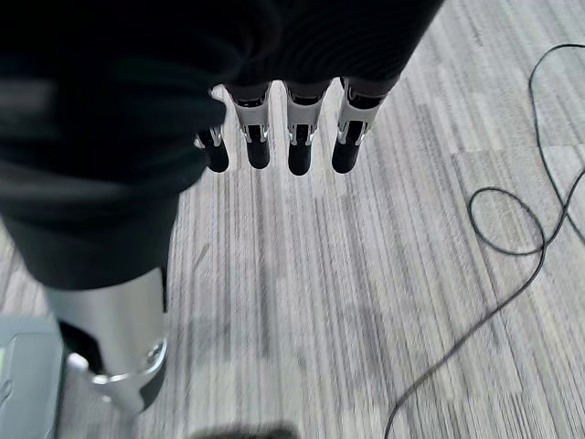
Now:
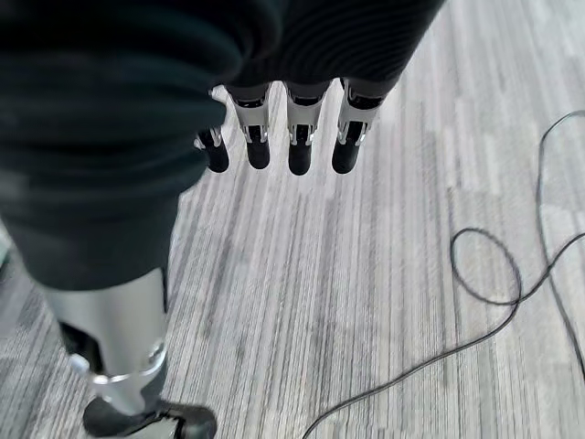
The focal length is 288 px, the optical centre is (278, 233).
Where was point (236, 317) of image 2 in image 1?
[289, 331]
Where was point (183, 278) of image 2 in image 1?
[231, 307]
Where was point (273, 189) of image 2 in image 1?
[290, 200]
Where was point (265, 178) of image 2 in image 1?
[280, 192]
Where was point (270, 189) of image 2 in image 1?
[286, 201]
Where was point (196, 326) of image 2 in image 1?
[255, 349]
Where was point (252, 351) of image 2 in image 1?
[312, 358]
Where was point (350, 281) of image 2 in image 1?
[384, 269]
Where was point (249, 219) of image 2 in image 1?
[275, 235]
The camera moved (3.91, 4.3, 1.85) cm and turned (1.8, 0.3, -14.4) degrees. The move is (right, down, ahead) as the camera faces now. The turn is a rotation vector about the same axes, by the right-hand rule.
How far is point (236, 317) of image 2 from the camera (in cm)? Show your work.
In image 1: (289, 331)
Lens distortion: small
Without the rotation = (289, 331) rotated by (-1.8, -0.3, 14.4) degrees = (261, 341)
Parallax in x = 261 - 236 = 25 px
Pixels from centre = 261 - 278 = -17 px
Depth = (focal length * move right - pixels from centre * move ahead) / parallax = (288 * 3.91 - (-17) * 1.85) / 25 = (1126.08 - (-31.45)) / 25 = 1157.53 / 25 = 46.3 cm
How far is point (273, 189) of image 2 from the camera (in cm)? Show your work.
In image 1: (290, 200)
Lens distortion: small
Without the rotation = (290, 200) rotated by (-1.8, -0.3, 14.4) degrees = (295, 213)
Parallax in y = 213 - 189 = 24 px
Pixels from centre = 213 - 233 = -20 px
Depth = (focal length * move down - pixels from centre * move ahead) / parallax = (288 * 4.3 - (-20) * 1.85) / 24 = (1238.4 - (-37)) / 24 = 1275.4 / 24 = 53.1 cm
